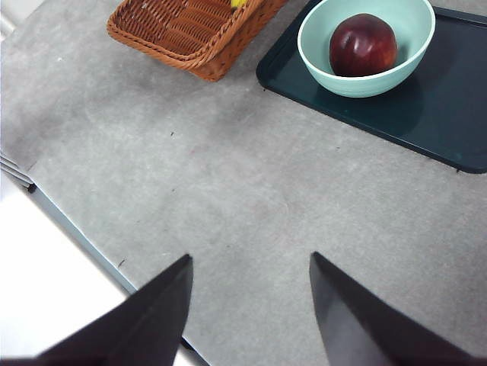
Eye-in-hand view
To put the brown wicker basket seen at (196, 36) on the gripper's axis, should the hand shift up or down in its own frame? Up
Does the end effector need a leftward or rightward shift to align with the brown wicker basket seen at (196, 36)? Left
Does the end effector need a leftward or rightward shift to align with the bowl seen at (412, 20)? Right
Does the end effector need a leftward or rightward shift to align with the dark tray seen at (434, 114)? Right
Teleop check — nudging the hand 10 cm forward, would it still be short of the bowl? Yes
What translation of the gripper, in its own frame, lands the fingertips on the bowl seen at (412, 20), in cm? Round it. 15 cm to the right, 10 cm up, 25 cm forward
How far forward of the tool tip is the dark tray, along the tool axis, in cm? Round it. 21 cm
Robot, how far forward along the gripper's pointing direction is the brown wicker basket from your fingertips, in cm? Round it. 40 cm
